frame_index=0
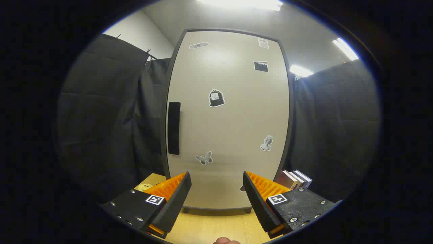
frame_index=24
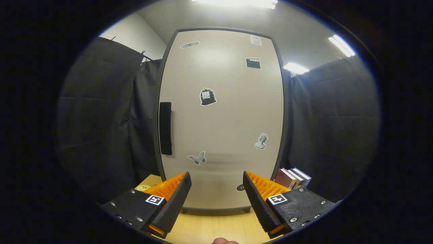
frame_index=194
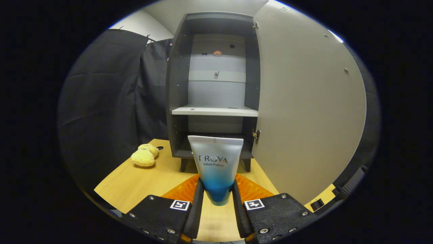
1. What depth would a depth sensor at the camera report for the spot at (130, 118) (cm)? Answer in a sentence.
In this image, the depth of the spot at (130, 118) is roughly 73.3 centimetres.
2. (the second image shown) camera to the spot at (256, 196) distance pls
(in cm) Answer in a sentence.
The distance from the camera to the spot at (256, 196) is 7.9 centimetres.
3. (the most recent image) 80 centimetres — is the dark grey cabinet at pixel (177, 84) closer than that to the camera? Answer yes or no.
yes
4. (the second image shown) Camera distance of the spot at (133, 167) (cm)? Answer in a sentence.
The spot at (133, 167) appears at a camera distance of 77.3 centimetres.
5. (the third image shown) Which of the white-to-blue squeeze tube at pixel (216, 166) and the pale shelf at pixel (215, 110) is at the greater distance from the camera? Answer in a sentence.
Of the white-to-blue squeeze tube at pixel (216, 166) and the pale shelf at pixel (215, 110), the one sitting further away is the pale shelf.
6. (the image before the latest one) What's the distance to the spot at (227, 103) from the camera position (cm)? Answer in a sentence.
The range from the camera to the spot at (227, 103) is 27.4 centimetres.
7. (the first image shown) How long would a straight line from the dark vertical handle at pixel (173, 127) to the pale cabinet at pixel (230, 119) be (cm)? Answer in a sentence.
The straight-line distance between the dark vertical handle at pixel (173, 127) and the pale cabinet at pixel (230, 119) is 14.5 centimetres.
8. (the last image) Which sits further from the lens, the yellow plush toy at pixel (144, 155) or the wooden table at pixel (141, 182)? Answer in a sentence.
When the wooden table at pixel (141, 182) and the yellow plush toy at pixel (144, 155) are compared by camera distance, the farther is the yellow plush toy.
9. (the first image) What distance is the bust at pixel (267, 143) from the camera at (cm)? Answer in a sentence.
The camera sees the bust at pixel (267, 143) at a depth of 29.5 centimetres.
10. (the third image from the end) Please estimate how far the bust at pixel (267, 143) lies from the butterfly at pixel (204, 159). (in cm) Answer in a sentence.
The estimated distance from the butterfly at pixel (204, 159) to the bust at pixel (267, 143) is 18.6 centimetres.
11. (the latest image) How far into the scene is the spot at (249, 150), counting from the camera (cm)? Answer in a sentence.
Relative to the camera, the spot at (249, 150) sits at a depth of 46.2 centimetres.
